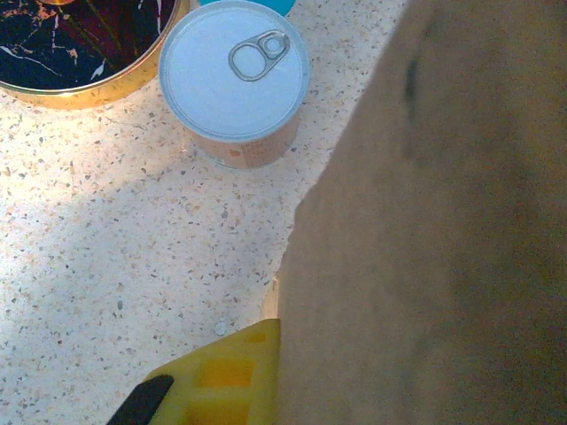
the depth at the spot at (188, 88) in inches? Return JSON.
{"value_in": 6.7}
Guess how far the spot at (244, 36) is from the lens. I need it in inches. Return JSON.
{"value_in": 6.9}
If I'm looking through this camera, how far away is the tin can in inches? Return JSON.
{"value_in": 6.8}
